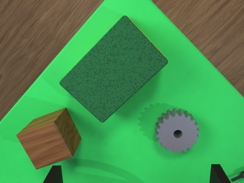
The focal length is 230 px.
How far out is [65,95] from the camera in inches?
10.30

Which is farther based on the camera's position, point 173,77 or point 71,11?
point 71,11

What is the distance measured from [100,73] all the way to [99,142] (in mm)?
101

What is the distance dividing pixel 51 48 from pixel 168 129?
888mm

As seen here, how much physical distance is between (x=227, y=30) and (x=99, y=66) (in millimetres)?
910

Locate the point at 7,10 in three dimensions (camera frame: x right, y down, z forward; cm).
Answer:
(-47.9, -33.8, 99.5)

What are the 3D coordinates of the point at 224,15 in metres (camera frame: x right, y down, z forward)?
(0.424, -0.318, 0.938)

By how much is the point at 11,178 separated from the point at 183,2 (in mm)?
886

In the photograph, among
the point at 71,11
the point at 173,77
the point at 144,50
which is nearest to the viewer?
the point at 144,50

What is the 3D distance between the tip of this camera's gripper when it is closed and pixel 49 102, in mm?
166

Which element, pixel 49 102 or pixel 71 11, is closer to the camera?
pixel 49 102

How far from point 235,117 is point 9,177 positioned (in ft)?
0.936

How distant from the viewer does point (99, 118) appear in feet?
0.733

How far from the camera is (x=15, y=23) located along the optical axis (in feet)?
3.304

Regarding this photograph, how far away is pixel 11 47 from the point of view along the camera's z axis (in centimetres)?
103.9

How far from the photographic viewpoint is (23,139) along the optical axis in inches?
9.18

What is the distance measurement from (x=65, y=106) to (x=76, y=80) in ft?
0.202

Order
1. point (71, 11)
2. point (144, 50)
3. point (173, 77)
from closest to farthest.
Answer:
point (144, 50) < point (173, 77) < point (71, 11)

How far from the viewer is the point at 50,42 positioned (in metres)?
1.020

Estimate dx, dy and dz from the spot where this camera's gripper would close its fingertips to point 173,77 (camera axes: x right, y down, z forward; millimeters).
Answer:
(48, -65, 117)

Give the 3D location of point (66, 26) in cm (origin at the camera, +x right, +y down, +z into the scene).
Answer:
(-23.7, -27.6, 99.6)

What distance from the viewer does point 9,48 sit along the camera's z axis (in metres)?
1.040

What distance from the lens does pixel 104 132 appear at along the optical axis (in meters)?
0.272

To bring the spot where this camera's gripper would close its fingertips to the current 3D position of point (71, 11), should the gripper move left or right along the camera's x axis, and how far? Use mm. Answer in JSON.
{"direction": "left", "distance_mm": 217}

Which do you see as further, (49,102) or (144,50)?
(49,102)

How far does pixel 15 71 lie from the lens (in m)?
1.069
